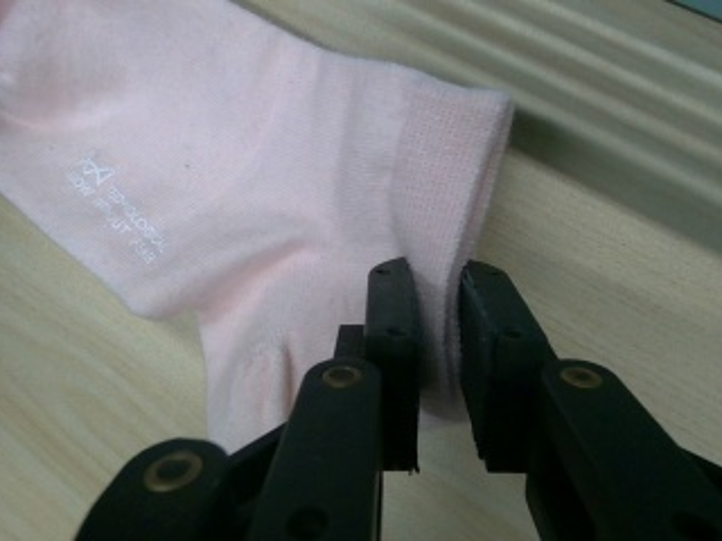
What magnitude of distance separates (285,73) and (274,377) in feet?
0.23

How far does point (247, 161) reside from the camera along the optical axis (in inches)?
4.70

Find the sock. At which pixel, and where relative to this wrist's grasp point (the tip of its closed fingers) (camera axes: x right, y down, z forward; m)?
[242, 204], offset (-0.044, -0.022, 0.006)

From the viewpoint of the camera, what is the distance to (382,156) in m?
0.10

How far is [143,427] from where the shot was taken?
0.15 meters

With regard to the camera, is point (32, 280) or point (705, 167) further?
point (32, 280)

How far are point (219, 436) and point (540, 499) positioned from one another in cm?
8.5

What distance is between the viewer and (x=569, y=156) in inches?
4.55

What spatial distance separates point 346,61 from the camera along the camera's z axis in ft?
0.36

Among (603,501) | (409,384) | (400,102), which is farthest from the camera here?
(400,102)

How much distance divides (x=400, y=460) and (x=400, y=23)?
0.11 m

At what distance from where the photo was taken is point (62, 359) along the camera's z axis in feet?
0.51

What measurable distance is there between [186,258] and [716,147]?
4.96 inches

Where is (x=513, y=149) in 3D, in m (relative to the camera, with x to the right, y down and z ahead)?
(0.038, -0.030, 0.119)

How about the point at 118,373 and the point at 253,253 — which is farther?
the point at 118,373

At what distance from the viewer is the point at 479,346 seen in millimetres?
78

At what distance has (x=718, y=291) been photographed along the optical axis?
0.350 ft

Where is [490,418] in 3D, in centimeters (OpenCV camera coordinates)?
(2.0, 2.3, 7.4)
